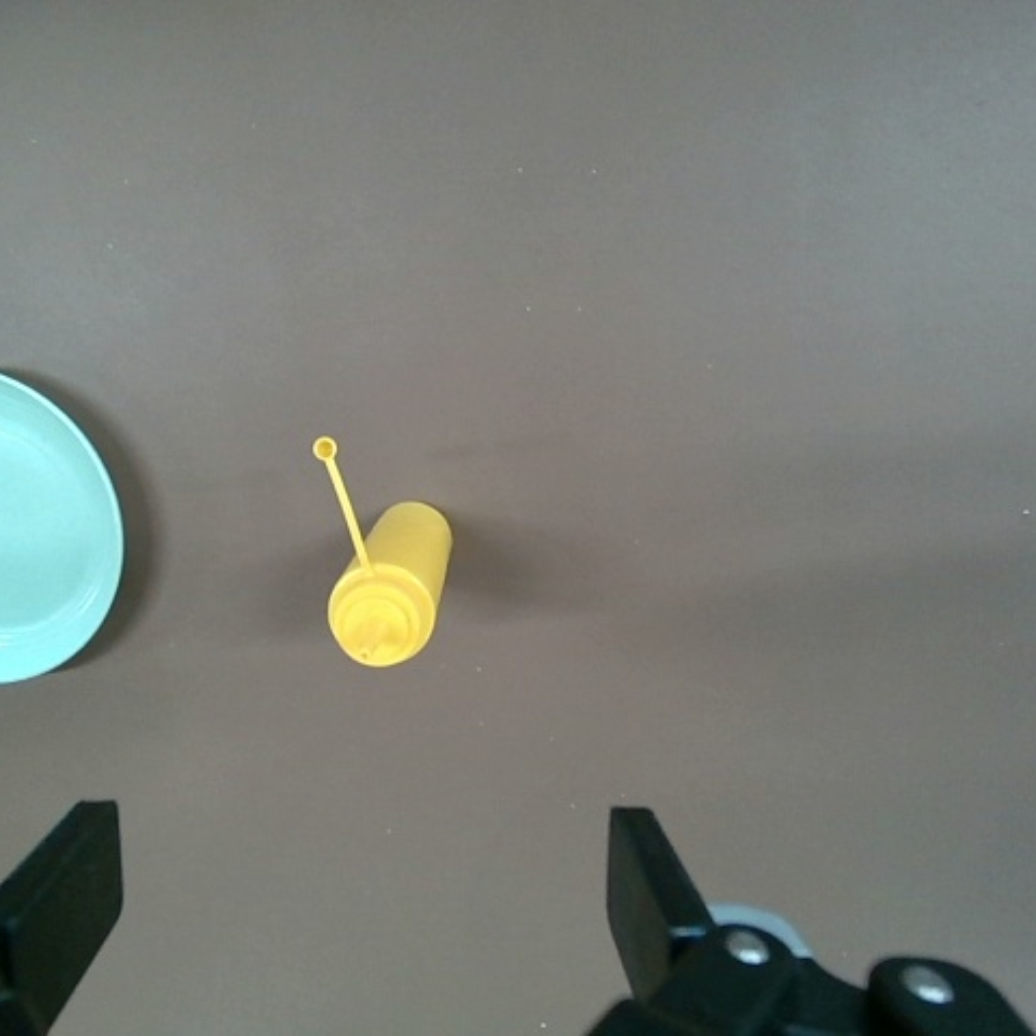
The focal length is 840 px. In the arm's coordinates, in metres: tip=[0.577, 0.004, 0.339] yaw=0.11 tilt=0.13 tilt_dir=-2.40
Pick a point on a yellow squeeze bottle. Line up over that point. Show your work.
Yellow squeeze bottle: pixel (385, 603)
Where the gripper would land: (460, 513)
Offset right in the image ~ -0.025 m
Offset up in the image ~ -0.013 m
Image right, in the arm's axes = (cos(yaw), sin(yaw)) = (cos(0.11), sin(0.11)) = (0.994, 0.110)
Image up, in the arm's axes = (-sin(yaw), cos(yaw)) = (-0.110, 0.994)
Move = offset right * image right + offset up * image up = -0.025 * (0.994, 0.110) + (-0.013) * (-0.110, 0.994) = (-0.023, -0.016) m
Goal = tip + move = (0.577, 0.004) + (-0.023, -0.016) = (0.554, -0.012) m
Length of the move = sqrt((-0.023)**2 + (-0.016)**2) = 0.028 m
Already lined up (within 0.02 m)? 0.028 >= 0.02, so no
